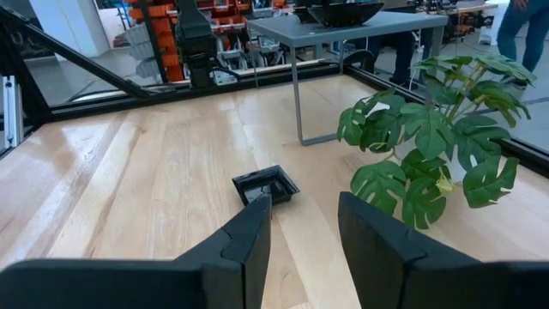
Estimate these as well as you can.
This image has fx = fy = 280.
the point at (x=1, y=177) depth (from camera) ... 41cm.
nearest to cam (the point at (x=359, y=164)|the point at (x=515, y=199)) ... The point at (x=515, y=199).
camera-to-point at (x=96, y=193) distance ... 36cm.
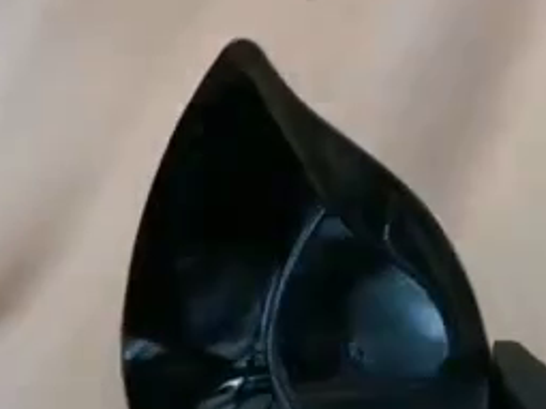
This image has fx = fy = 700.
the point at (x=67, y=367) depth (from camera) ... 17cm.
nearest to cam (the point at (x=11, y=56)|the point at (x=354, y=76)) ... The point at (x=354, y=76).
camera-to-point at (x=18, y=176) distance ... 20cm.
